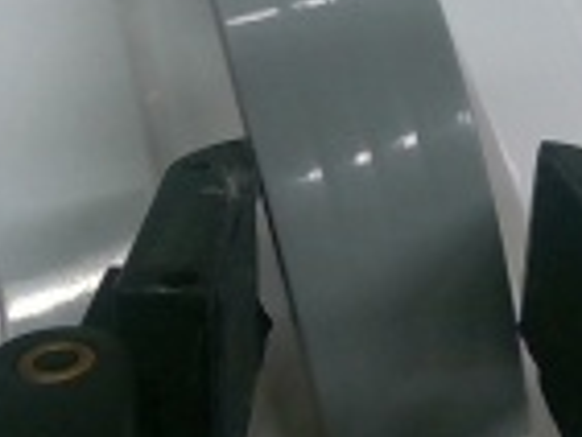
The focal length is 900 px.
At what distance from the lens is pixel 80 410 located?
66mm

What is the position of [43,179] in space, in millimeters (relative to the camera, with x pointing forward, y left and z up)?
(123, 34, 5)

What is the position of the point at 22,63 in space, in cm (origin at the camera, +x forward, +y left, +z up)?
(14.2, 4.2, 2.5)

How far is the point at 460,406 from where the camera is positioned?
0.103 metres

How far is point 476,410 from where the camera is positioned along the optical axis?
10.4 centimetres

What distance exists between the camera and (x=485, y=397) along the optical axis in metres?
0.103

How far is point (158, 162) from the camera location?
0.129 meters

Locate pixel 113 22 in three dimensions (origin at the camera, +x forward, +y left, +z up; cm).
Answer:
(14.4, 2.9, 3.2)

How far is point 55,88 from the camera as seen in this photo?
134 mm

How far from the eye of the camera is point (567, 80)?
0.161m

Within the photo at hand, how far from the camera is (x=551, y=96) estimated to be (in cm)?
15.9

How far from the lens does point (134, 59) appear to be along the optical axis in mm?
140
